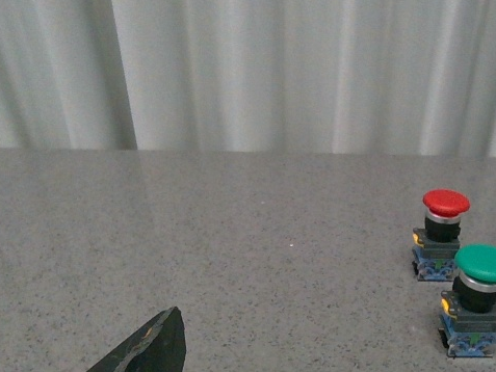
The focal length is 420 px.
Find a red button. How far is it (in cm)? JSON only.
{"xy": [444, 203], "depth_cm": 33.8}
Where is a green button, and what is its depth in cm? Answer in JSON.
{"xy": [486, 263], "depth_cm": 26.1}
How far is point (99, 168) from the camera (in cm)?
60.7
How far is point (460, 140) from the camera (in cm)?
67.2
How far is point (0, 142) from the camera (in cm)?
68.2
